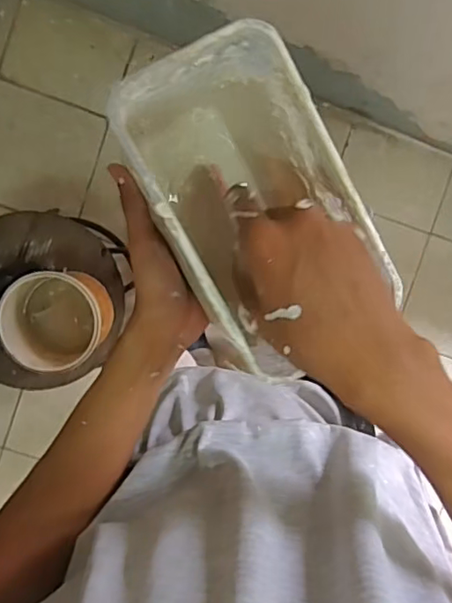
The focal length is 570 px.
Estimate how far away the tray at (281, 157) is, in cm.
38.8
